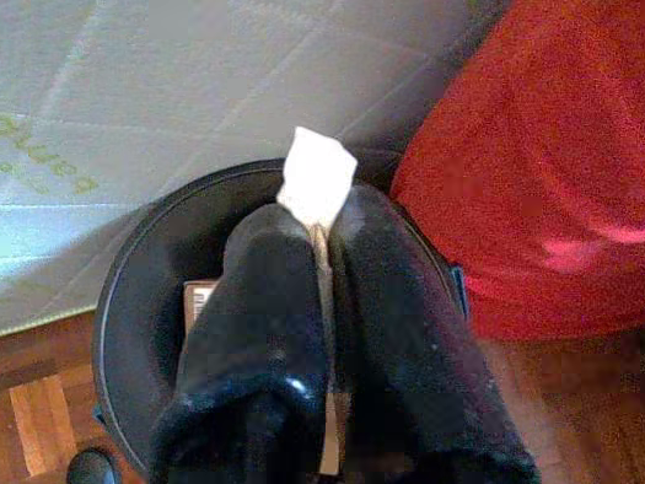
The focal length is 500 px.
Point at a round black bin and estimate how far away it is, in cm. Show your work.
Location: (132, 337)
Edge pixels: (104, 421), (222, 171)
Size in the image = √((222 − 104)² + (421 − 171)²) = 276 px
True size ≈ 21.4 cm
Distance = focal length × true size / size in the image = 500 × 21.4 / 276 = 38.8 cm
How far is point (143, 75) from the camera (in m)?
0.248
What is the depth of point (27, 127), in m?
0.259
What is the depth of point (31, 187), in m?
0.318
